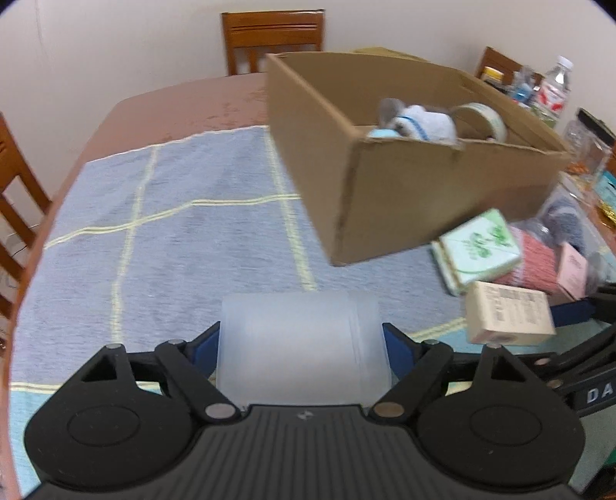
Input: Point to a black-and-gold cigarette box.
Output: No black-and-gold cigarette box in view, so I can't say.
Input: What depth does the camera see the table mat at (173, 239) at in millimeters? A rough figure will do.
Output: 219 millimeters.
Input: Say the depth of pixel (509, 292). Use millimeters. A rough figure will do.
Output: 173 millimeters.
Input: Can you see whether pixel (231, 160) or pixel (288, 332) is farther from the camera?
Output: Pixel (231, 160).
